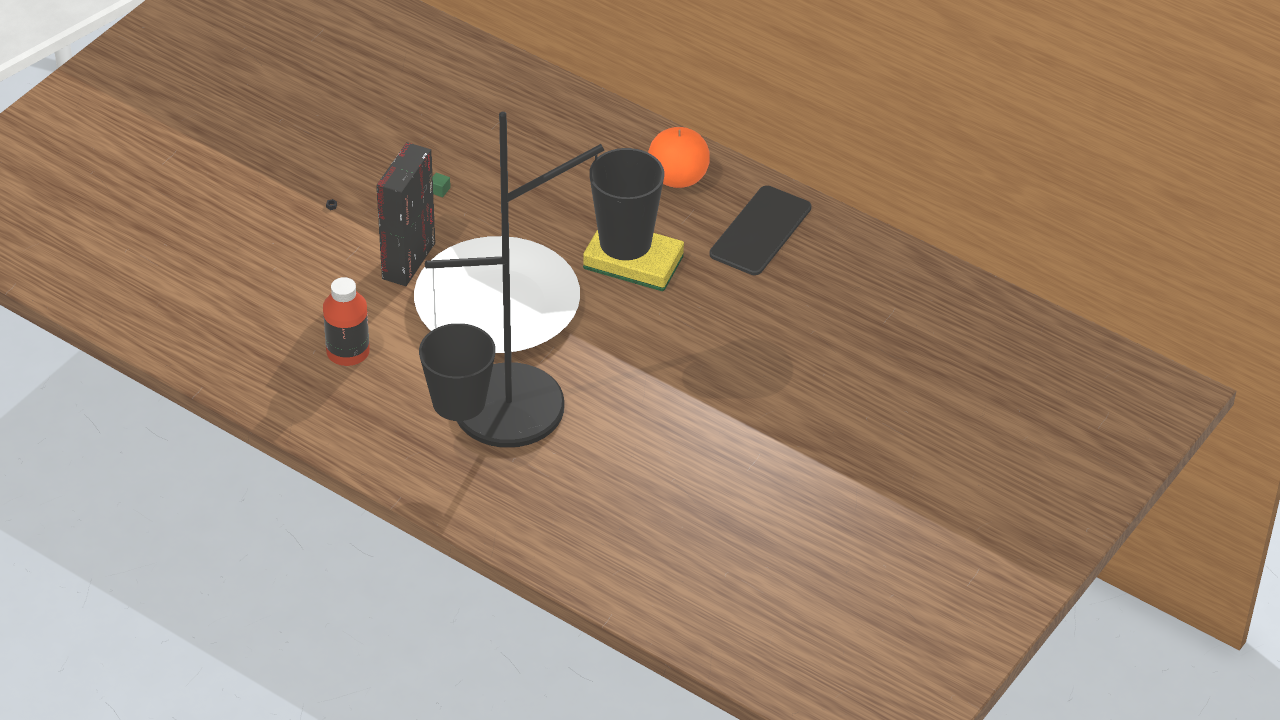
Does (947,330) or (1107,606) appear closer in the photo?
(947,330)

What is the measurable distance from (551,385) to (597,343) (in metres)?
0.104

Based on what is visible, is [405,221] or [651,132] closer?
[405,221]

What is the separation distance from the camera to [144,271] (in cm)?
409.7

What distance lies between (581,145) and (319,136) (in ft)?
1.142

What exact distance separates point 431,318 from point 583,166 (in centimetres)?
35.4

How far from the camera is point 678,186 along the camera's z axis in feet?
13.766

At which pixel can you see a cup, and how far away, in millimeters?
(457, 369), 3837 millimeters

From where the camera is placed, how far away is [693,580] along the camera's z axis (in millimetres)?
3754

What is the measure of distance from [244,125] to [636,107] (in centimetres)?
52.4

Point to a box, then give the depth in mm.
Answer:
(406, 213), 4006 mm

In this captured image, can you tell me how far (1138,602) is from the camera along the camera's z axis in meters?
4.681

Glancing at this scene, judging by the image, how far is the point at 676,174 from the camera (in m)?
4.174

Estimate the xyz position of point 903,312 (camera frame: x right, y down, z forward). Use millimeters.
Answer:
(332, -60, 4066)

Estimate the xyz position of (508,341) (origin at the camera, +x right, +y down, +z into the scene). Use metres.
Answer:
(-0.157, -0.022, 3.851)

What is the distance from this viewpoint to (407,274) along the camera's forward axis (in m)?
4.075

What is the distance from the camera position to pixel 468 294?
407.1 cm

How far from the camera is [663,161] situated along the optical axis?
417.2 centimetres
